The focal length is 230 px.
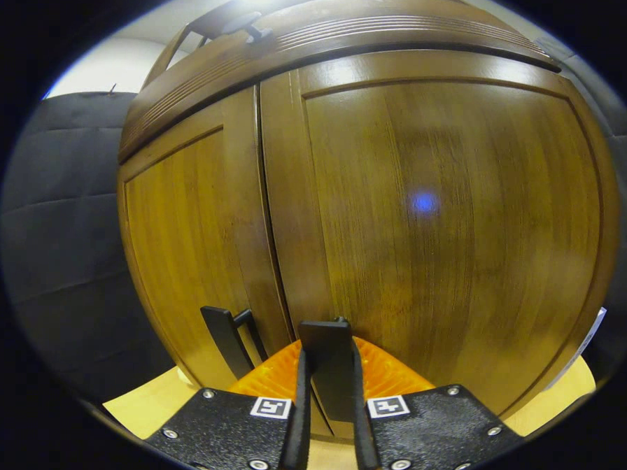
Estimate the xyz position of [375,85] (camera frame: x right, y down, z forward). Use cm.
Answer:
(3.5, -10.2, 10.3)

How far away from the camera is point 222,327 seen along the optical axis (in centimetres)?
14.9

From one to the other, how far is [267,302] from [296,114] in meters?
0.15

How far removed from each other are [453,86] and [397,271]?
13.5 centimetres

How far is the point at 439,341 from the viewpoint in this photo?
0.12 m

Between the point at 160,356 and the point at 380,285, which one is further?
the point at 160,356

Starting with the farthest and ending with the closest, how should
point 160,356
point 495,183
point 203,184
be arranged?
point 160,356
point 203,184
point 495,183

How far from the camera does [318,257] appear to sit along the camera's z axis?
0.14 meters

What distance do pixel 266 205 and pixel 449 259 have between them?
0.398 feet

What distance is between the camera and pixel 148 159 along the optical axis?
19.2cm

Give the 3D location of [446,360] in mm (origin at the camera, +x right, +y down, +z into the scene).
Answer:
(98, 108, 122)

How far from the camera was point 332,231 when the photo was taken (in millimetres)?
135

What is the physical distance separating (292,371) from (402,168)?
143mm

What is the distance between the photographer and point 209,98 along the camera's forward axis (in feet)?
0.49

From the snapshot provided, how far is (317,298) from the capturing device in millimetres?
148

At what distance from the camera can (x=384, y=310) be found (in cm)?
13.3

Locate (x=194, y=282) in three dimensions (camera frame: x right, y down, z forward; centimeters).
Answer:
(-11.6, 5.2, 19.3)

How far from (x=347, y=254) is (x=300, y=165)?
69mm

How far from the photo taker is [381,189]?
11.8 centimetres

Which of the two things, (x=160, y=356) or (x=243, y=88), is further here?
(x=160, y=356)

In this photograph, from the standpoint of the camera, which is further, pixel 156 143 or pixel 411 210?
pixel 156 143

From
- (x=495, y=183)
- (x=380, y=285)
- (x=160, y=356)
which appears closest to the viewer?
(x=495, y=183)

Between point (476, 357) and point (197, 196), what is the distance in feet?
0.89
